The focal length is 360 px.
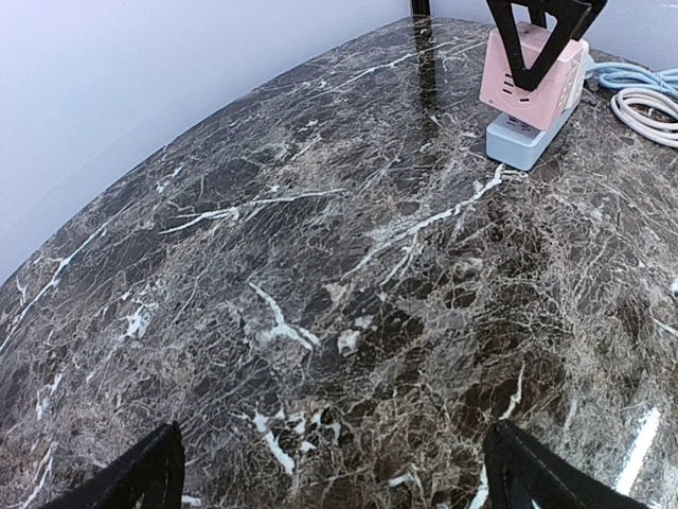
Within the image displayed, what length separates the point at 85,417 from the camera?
0.197 m

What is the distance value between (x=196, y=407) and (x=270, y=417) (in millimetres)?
48

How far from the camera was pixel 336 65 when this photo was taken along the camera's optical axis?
0.479 meters

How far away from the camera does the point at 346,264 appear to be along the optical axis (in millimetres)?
238

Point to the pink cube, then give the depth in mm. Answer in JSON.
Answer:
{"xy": [504, 81], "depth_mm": 220}

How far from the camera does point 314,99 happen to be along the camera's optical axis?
412 millimetres

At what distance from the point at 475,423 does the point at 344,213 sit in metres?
0.172

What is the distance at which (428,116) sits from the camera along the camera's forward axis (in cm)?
33.9

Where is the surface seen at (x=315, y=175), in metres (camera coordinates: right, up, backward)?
(-0.013, 0.069, -0.308)

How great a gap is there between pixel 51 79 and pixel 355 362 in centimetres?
44.8

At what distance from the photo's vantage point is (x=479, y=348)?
18.1 cm

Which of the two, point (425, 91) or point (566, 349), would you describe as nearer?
point (566, 349)

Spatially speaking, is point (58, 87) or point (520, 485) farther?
point (58, 87)

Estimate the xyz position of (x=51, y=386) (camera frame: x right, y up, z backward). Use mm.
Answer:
(-223, -104, -218)

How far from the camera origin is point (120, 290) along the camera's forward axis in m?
0.270

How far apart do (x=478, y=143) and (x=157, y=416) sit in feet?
1.071

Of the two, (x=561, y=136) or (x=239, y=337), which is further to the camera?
(x=561, y=136)

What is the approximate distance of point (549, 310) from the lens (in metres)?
0.184
